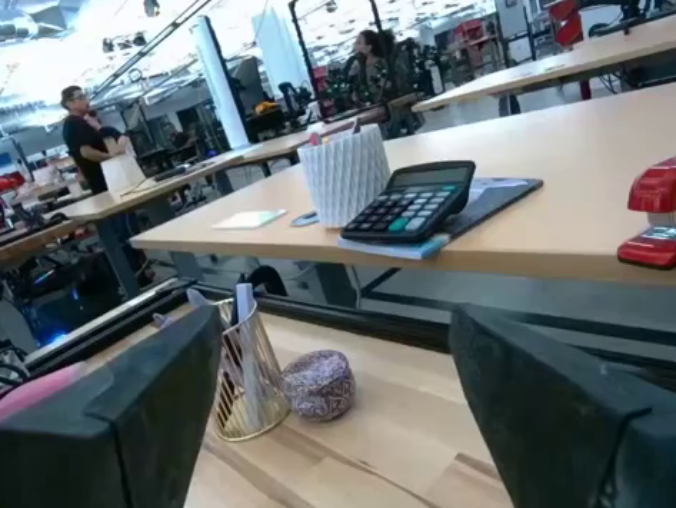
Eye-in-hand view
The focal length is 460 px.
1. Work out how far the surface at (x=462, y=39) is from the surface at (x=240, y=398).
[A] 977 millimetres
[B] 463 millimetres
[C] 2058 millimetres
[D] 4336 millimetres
[D]
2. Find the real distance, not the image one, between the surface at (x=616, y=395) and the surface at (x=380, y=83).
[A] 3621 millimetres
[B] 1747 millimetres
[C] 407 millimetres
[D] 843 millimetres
[A]
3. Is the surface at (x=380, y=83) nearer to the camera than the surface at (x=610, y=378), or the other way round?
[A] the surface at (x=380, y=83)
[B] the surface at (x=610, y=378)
[B]
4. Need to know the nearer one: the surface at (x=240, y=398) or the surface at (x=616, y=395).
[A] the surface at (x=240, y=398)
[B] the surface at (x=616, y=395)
[B]
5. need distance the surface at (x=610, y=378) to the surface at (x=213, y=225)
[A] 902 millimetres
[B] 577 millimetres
[A]
